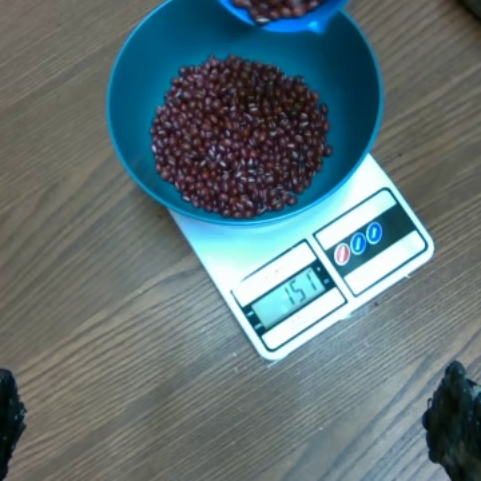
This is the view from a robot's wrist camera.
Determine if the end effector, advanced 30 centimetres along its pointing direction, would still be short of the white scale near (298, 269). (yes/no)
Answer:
no
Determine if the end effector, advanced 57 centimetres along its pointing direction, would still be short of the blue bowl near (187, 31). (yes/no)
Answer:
no
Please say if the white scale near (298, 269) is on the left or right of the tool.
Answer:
right
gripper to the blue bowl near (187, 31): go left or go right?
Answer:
left
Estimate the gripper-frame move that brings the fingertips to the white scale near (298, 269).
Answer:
right 4.8 centimetres / down 8.6 centimetres / forward 20.7 centimetres
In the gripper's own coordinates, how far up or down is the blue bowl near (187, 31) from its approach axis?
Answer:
up 7.1 centimetres
